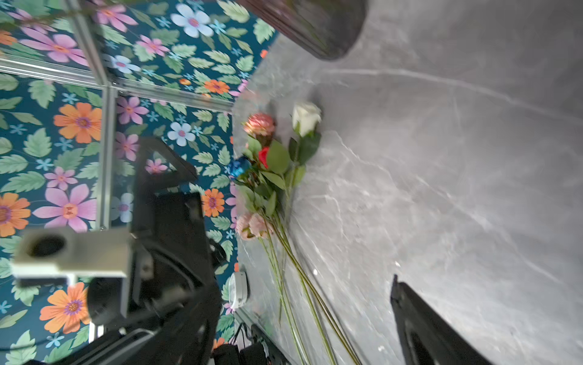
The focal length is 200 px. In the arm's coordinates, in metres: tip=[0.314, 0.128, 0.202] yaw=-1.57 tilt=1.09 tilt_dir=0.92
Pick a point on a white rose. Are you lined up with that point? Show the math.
White rose: at (306, 117)
Where the gripper would land, going straight down: (465, 243)
Offset right in the picture ≈ -0.199 m
Offset up in the picture ≈ 0.172 m
Picture right, in the arm's axes = (cos(yaw), sin(yaw)) = (cos(-1.57), sin(-1.57)) = (0.001, -1.000)
Picture up, in the arm's axes = (-sin(yaw), cos(yaw)) = (1.000, 0.001)
Move = offset right × picture right + offset up × picture up = -0.199 × (0.001, -1.000) + 0.172 × (1.000, 0.001) = (0.172, 0.199) m
Target = tip + move = (0.314, 0.128) + (0.172, 0.199) = (0.486, 0.327) m
Length of the move = √(0.172² + 0.199²) = 0.263 m
Lined up (within 0.02 m)? 0.263 ≥ 0.02, so no
